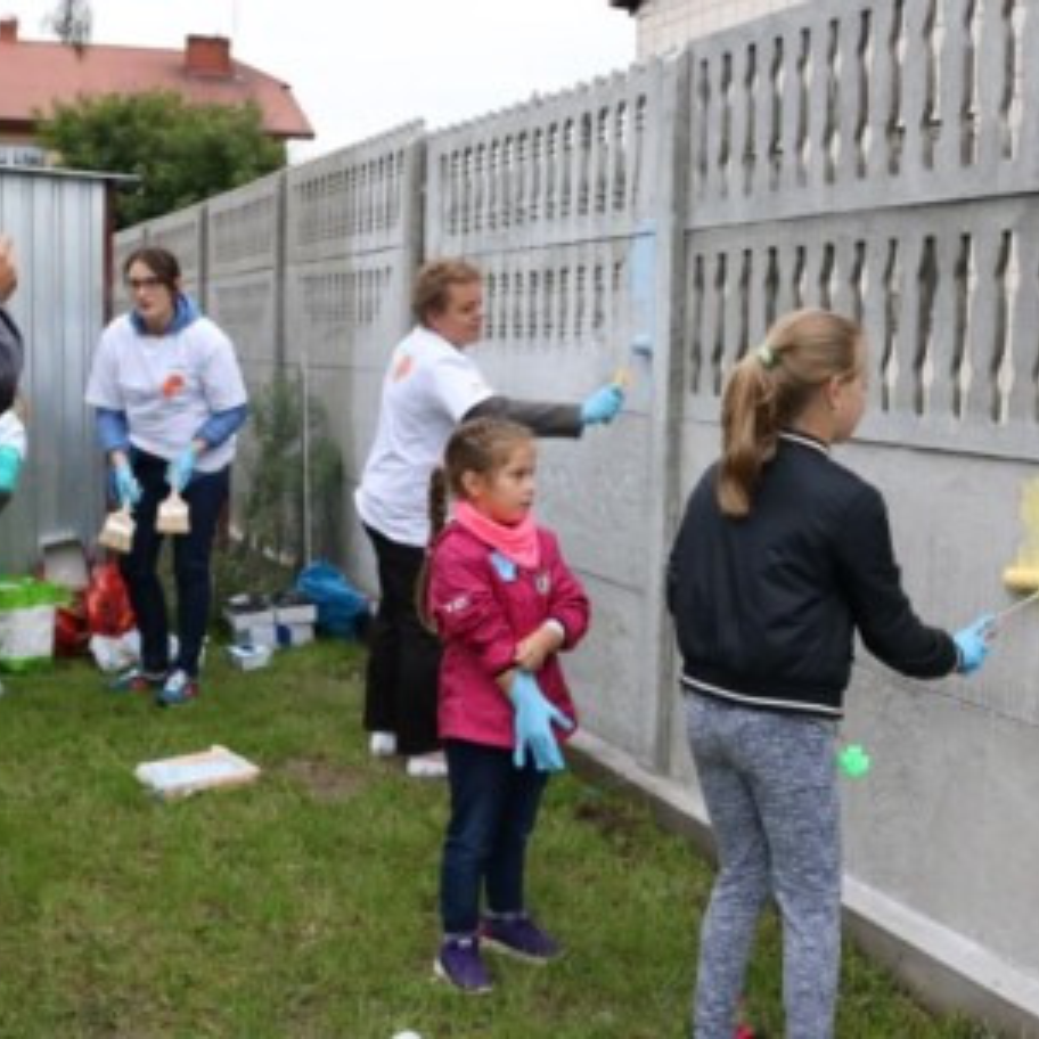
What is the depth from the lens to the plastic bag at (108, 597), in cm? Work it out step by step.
Opposite edges: (98, 563), (115, 636)
Physical size across the view ≈ 35.7 cm
Apparent size = sqrt((115 - 98)^2 + (636 - 563)^2) = 75 px
Focal length ≈ 1570 px
Depth = focal length * physical size / apparent size = 1570 * 35.7 / 75 = 747.3 cm
